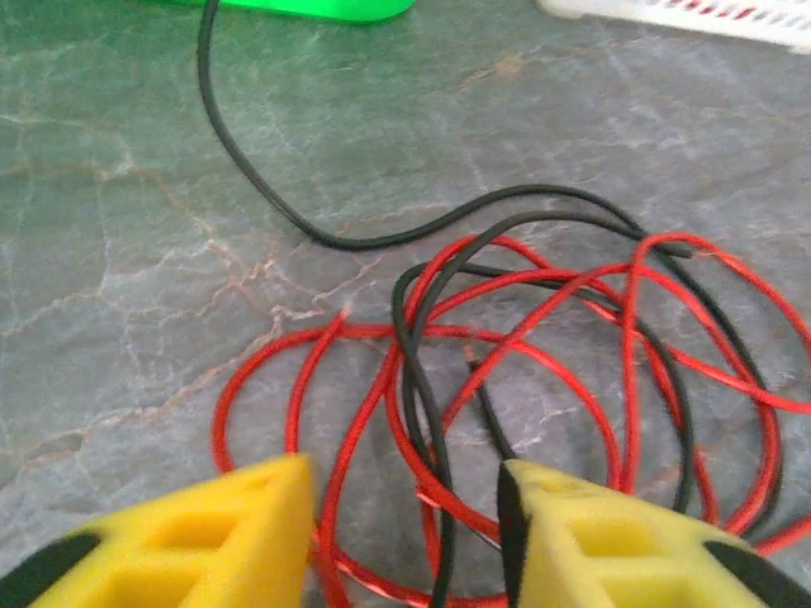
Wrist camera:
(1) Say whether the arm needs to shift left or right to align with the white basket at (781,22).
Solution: right
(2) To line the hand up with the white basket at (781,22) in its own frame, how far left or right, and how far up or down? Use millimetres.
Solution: right by 187 millimetres / up by 92 millimetres
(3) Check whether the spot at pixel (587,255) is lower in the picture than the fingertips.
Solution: no
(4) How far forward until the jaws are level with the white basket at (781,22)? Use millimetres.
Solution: approx. 220 millimetres
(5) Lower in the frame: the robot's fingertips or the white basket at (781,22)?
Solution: the robot's fingertips
